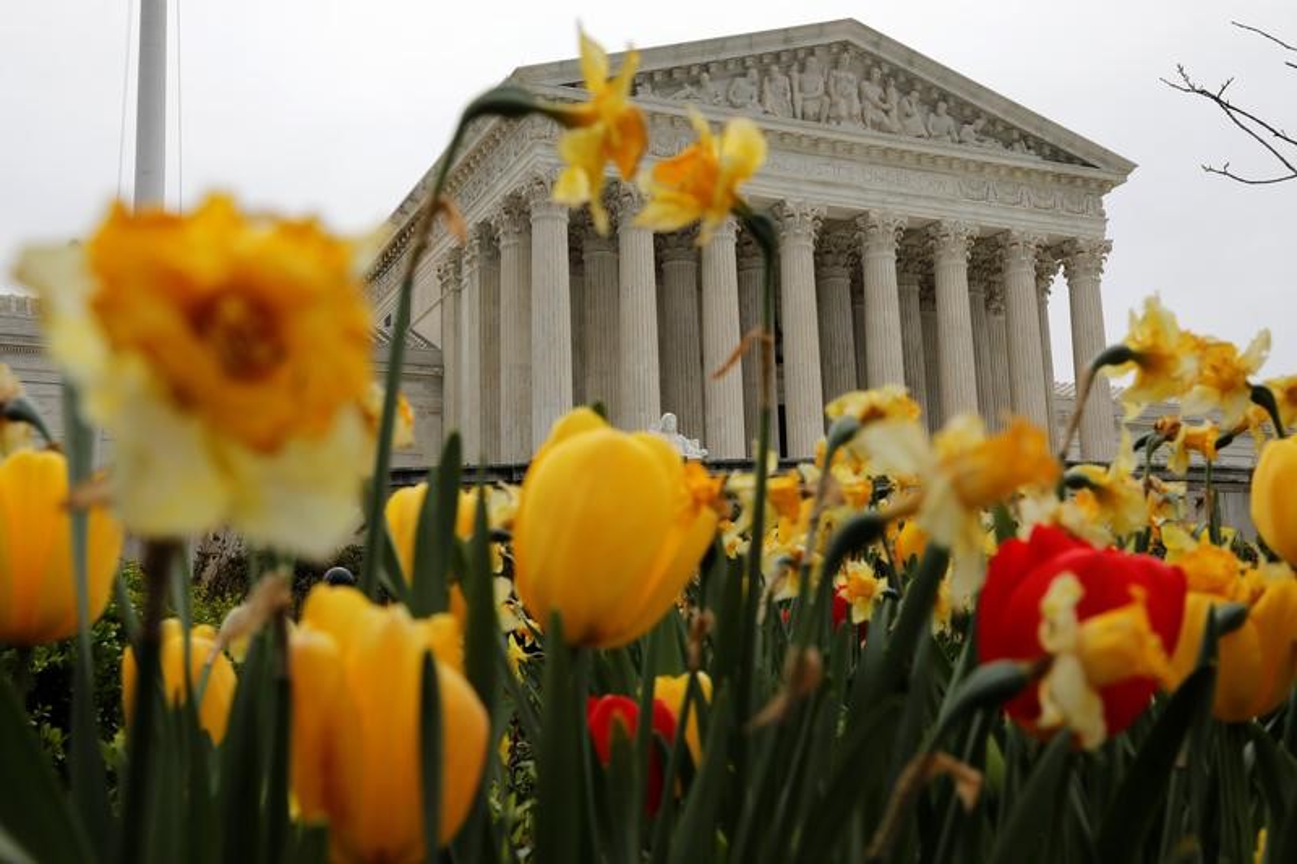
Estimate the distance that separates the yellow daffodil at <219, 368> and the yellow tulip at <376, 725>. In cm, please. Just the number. 9.2
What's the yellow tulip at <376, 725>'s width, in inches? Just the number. 1.8
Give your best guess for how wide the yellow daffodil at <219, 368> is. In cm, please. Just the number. 9.1
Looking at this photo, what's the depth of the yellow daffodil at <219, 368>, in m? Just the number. 0.415
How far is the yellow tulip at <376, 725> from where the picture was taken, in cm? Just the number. 42.9
